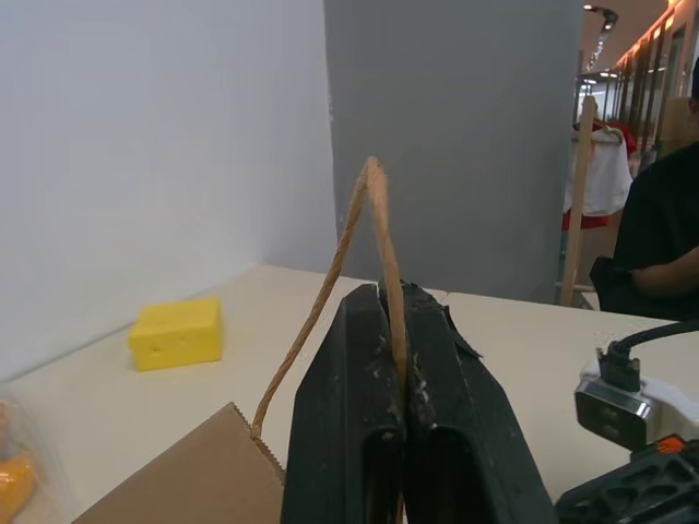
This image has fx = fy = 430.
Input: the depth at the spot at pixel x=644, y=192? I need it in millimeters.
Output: 951
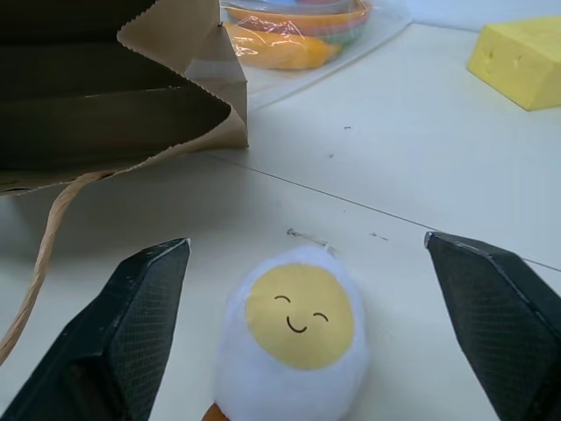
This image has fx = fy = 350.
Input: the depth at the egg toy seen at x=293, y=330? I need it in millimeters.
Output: 139
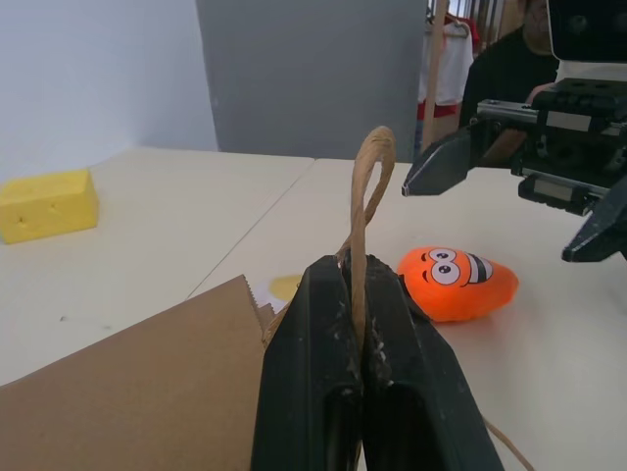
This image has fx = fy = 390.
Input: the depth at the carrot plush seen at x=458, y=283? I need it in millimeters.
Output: 287
